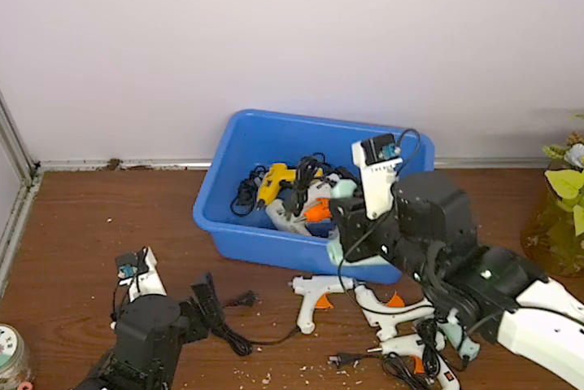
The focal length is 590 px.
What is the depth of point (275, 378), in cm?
94.6
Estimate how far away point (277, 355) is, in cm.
97.0
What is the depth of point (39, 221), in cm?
117.4
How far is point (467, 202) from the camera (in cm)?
55.6
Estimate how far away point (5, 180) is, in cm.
124.6
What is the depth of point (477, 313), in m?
0.547
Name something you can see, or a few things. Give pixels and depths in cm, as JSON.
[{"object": "black power plug cable", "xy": [206, 304], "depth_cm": 77.0}]
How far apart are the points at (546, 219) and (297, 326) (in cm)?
53.5
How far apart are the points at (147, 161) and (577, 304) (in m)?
0.966
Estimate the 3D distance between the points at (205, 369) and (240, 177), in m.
0.401
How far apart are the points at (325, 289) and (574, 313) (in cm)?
54.1
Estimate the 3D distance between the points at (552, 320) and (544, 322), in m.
0.007
